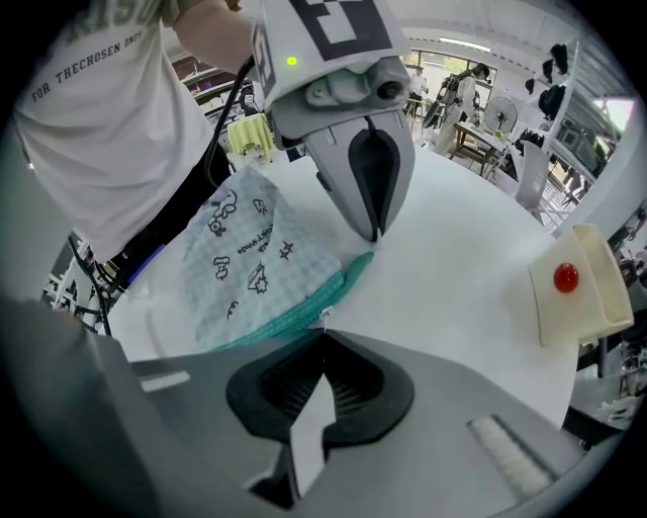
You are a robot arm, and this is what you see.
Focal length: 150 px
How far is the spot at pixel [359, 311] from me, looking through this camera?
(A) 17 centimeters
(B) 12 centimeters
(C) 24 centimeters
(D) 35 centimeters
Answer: B
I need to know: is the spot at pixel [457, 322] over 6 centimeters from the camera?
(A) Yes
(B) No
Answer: A
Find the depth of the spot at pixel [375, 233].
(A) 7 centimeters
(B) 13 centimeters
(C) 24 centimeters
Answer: B
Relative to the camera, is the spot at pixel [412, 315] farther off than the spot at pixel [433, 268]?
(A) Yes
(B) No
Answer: B
